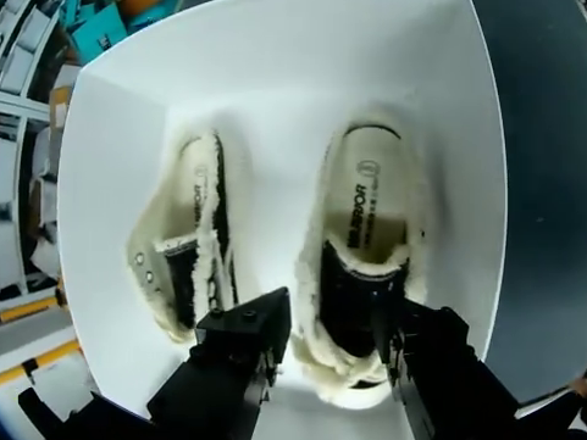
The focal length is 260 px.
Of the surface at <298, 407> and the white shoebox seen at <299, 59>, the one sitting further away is the surface at <298, 407>.
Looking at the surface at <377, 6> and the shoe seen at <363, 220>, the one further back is the shoe seen at <363, 220>.
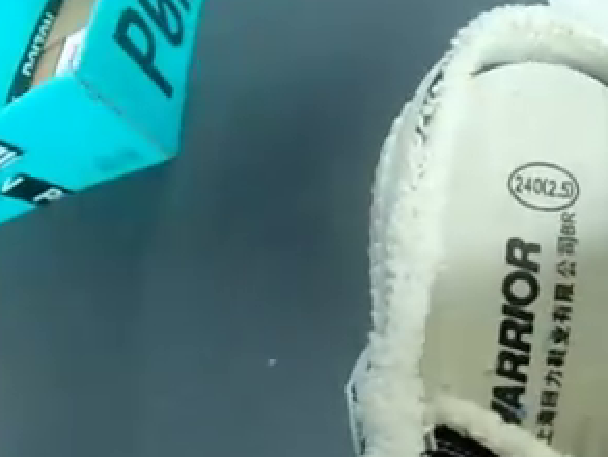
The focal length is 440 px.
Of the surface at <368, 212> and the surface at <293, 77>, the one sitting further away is the surface at <293, 77>.
